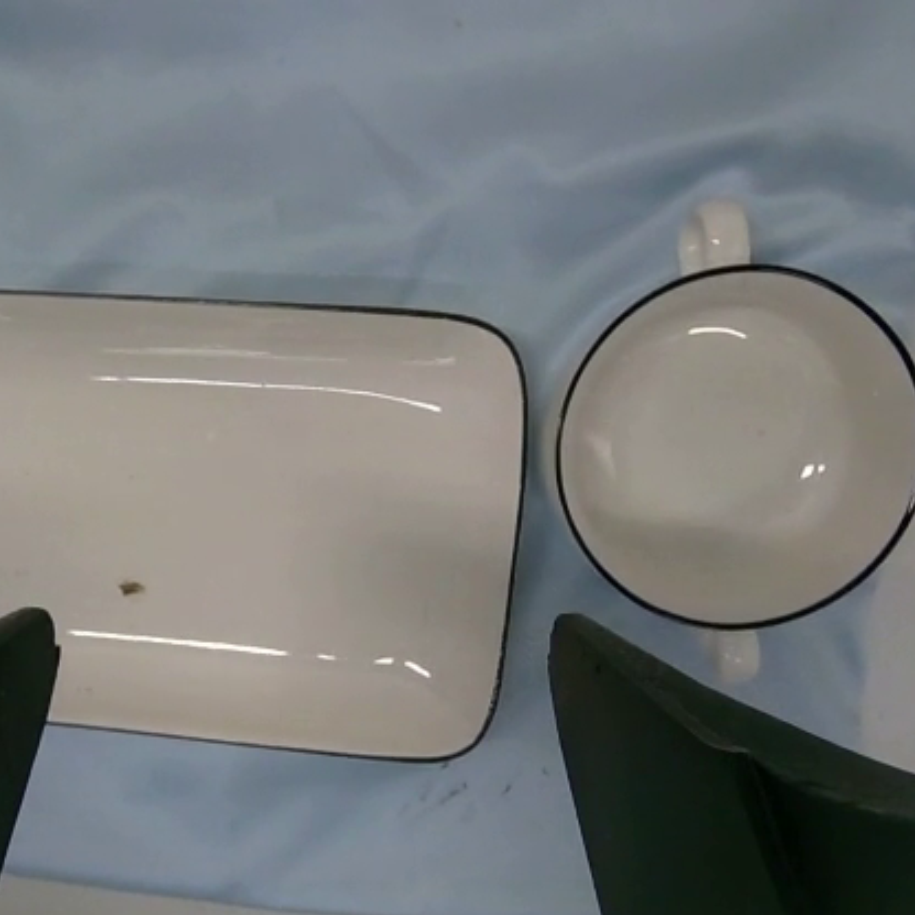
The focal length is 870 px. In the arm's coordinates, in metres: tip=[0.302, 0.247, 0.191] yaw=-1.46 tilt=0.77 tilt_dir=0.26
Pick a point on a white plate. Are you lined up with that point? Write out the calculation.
White plate: pixel (251, 504)
Spot straight below the gripper: (383, 527)
Offset right in the image ≈ -0.048 m
Offset up in the image ≈ 0.006 m
Image right, in the arm's axes = (cos(yaw), sin(yaw)) = (cos(-1.46), sin(-1.46)) = (0.111, -0.994)
Image up, in the arm's axes = (-sin(yaw), cos(yaw)) = (0.994, 0.111)
Move = offset right × image right + offset up × image up = -0.048 × (0.111, -0.994) + 0.006 × (0.994, 0.111) = (0.001, 0.048) m
New position = tip + move = (0.302, 0.247) + (0.001, 0.048) = (0.303, 0.295) m
Length of the move = √(0.001² + 0.048²) = 0.048 m
Lined up (within 0.02 m)? 0.048 ≥ 0.02, so no
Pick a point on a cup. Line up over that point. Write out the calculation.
Cup: pixel (740, 434)
Spot straight below the gripper: (383, 527)
Offset right in the image ≈ 0.119 m
Offset up in the image ≈ 0.032 m
Image right, in the arm's axes = (cos(yaw), sin(yaw)) = (cos(-1.46), sin(-1.46)) = (0.111, -0.994)
Image up, in the arm's axes = (-sin(yaw), cos(yaw)) = (0.994, 0.111)
Move = offset right × image right + offset up × image up = 0.119 × (0.111, -0.994) + 0.032 × (0.994, 0.111) = (0.045, -0.115) m
New position = tip + move = (0.302, 0.247) + (0.045, -0.115) = (0.347, 0.132) m
Length of the move = √(0.045² + (-0.115)²) = 0.123 m
Lined up before the move (within 0.02 m)? 0.123 ≥ 0.02, so no
